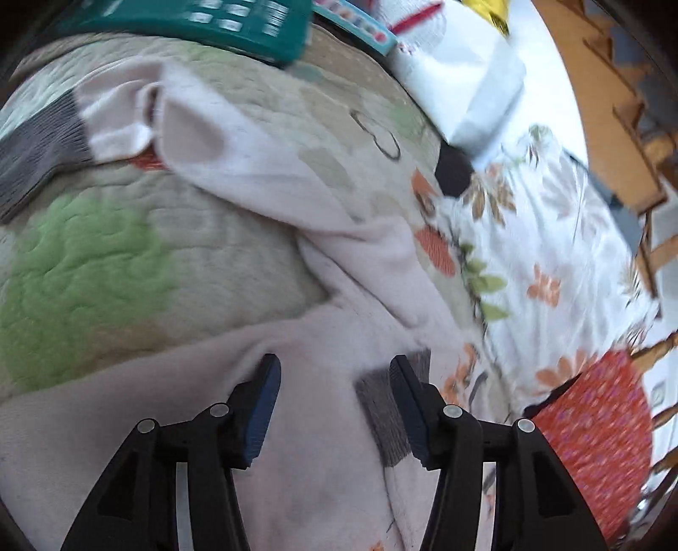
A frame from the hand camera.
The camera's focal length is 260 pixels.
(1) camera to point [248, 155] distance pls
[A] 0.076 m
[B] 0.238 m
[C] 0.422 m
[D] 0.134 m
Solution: D
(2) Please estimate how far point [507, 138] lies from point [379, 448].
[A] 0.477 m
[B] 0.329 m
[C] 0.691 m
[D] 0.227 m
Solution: C
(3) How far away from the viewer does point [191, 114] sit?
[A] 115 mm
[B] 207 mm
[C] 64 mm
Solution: A
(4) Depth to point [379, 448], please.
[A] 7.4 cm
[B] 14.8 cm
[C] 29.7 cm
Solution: B
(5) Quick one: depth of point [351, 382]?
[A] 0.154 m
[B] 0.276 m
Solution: A
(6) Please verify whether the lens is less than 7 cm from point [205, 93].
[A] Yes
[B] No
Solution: B
